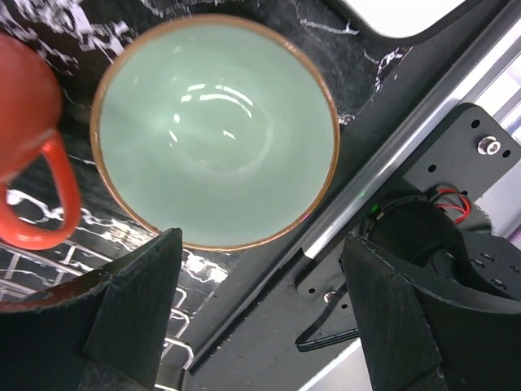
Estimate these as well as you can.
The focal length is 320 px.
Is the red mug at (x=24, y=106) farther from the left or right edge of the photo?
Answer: right
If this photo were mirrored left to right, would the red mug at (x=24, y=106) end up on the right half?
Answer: yes
